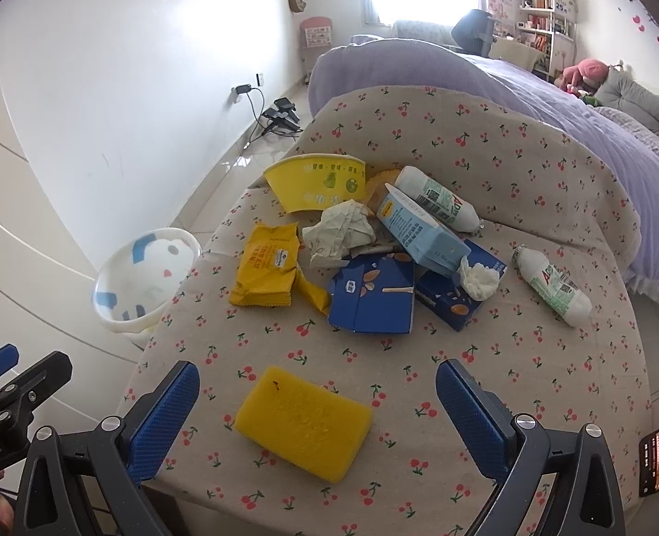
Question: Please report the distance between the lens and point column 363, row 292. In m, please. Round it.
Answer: 0.25 m

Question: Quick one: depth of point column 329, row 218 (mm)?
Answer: 257 mm

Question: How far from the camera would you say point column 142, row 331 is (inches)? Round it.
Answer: 11 in

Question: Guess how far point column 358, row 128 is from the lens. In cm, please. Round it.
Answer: 32 cm

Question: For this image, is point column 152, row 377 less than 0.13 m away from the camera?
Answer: no

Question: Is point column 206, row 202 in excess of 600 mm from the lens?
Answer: yes

